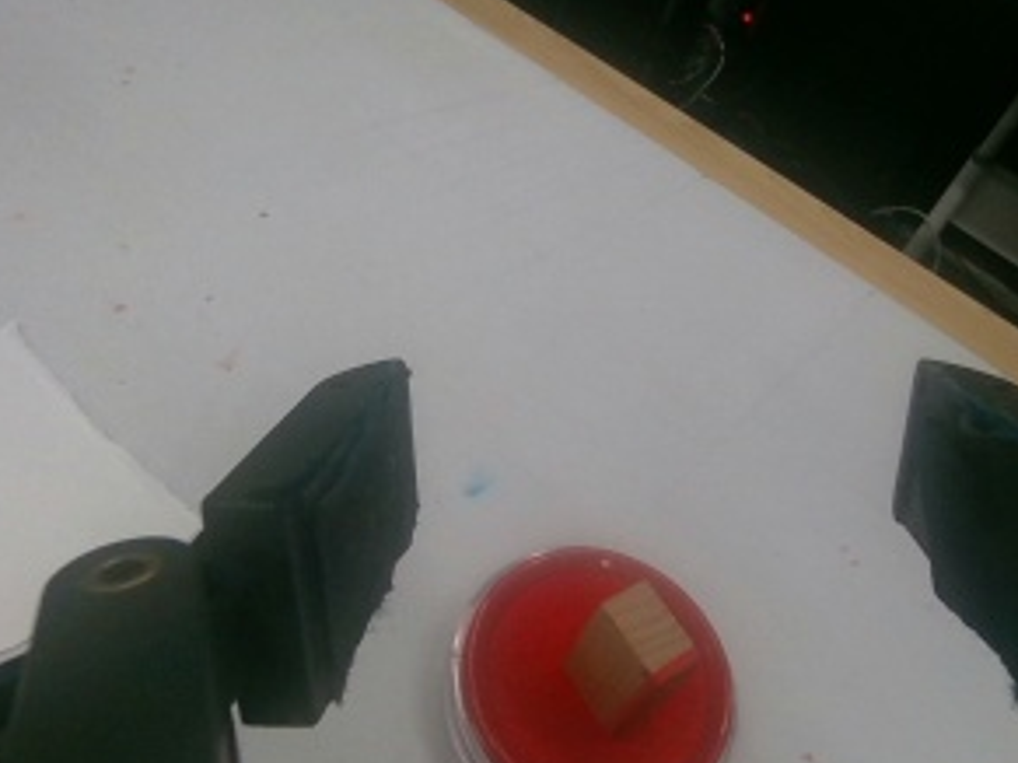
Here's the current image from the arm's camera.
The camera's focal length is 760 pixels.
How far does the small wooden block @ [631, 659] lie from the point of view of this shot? 17.6 cm
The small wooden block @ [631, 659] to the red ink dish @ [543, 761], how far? 3.6 cm
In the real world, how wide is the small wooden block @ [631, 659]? 2.3 cm
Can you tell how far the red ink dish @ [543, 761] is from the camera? 18.5 cm
